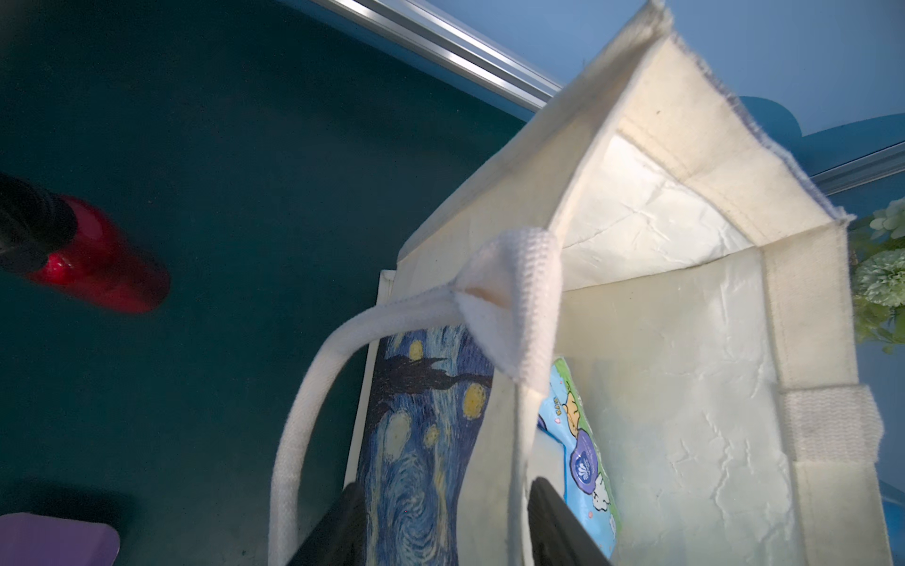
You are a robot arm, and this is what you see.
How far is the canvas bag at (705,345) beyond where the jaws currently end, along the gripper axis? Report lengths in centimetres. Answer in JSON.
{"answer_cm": 10.7}

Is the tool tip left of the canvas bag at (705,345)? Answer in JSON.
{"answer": true}

